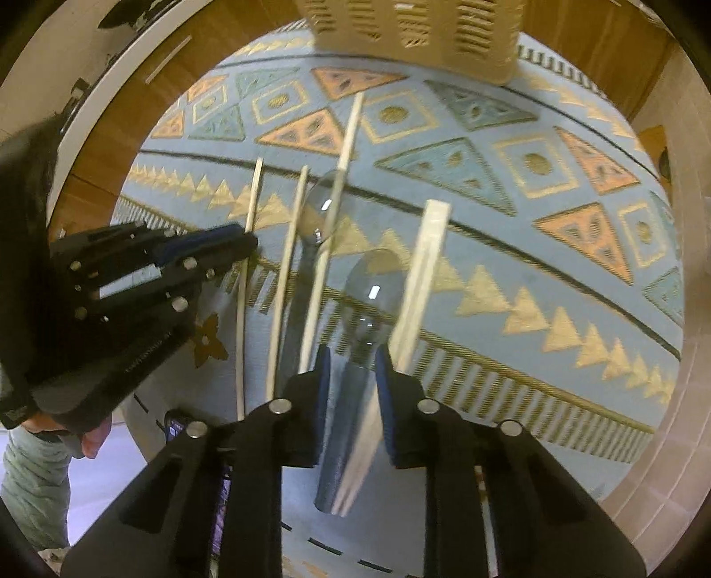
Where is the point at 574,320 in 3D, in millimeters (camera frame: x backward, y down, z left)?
(-118, 18, -125)

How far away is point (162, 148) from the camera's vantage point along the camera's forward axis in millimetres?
221

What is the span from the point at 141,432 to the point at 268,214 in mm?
248

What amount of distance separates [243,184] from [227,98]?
0.416 ft

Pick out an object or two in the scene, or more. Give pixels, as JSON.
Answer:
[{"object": "clear plastic spoon", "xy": [371, 289]}]

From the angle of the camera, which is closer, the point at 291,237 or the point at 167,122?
the point at 291,237

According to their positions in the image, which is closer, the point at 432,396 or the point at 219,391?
the point at 432,396

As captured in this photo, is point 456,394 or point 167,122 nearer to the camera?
point 456,394

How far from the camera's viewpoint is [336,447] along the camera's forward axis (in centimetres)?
14.0

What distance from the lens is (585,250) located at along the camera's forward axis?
0.393 feet

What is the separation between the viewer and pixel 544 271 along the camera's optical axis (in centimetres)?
12.6

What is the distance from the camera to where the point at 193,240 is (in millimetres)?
133

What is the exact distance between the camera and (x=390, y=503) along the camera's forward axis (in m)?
0.129

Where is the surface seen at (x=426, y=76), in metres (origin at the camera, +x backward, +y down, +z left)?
(-0.157, -0.163, -0.055)

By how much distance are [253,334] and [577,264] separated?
20.2cm

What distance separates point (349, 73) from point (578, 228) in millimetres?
204

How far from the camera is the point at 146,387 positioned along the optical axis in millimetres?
184

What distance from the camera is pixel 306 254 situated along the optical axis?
0.158 meters
